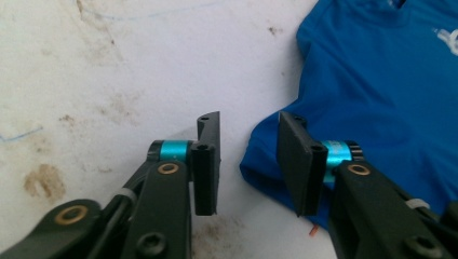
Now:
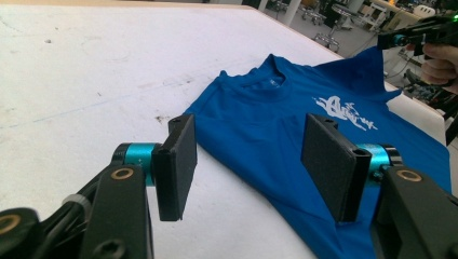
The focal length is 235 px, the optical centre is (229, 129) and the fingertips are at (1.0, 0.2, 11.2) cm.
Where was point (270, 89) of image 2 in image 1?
[388, 10]
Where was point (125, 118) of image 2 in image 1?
[238, 24]
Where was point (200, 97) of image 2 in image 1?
[314, 9]
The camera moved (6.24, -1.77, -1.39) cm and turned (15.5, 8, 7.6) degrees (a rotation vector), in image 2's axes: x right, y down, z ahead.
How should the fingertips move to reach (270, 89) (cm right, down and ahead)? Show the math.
Match in image 1: (388, 10)
Lens distortion: small
Corrected for the turn = (388, 10) rotated by (-15.5, -8, -7.6) degrees = (322, 73)
Shift in x = 322 - 270 = 52 px
Pixels from centre = 322 - 229 = 93 px
Depth = (focal length · move right - pixels from centre · move ahead) / shift = (235 · 6.24 - 93 · (-1.39)) / 52 = (1466.4 - (-129.27)) / 52 = 1595.67 / 52 = 30.7 cm
Right of the camera = (x - centre x) · depth / focal length = (270 - 229) · 30.7 / 235 = 5.4 cm
Down from the camera = (y - centre y) · depth / focal length = (89 - 129) · 30.7 / 235 = -5.2 cm
Offset = (right, down, depth) - fingertips = (5.4, -5.2, 30.7) - (1.0, 0.2, 11.2) = (4.4, -5.4, 19.5) cm
Is that point where the fingertips would close? no
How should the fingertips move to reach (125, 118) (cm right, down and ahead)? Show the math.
Match in image 1: (238, 24)
Lens distortion: small
Corrected for the turn = (238, 24) rotated by (-15.5, -8, -7.6) degrees = (197, 95)
Shift in x = 197 - 125 = 72 px
Pixels from centre = 197 - 229 = -32 px
Depth = (focal length · move right - pixels from centre · move ahead) / shift = (235 · 6.24 - (-32) · (-1.39)) / 72 = (1466.4 - 44.48) / 72 = 1421.92 / 72 = 19.7 cm
Right of the camera = (x - centre x) · depth / focal length = (125 - 229) · 19.7 / 235 = -8.7 cm
Down from the camera = (y - centre y) · depth / focal length = (118 - 129) · 19.7 / 235 = -0.9 cm
Offset = (right, down, depth) - fingertips = (-8.7, -0.9, 19.7) - (1.0, 0.2, 11.2) = (-9.7, -1.1, 8.5) cm
Is that point where the fingertips would close? no
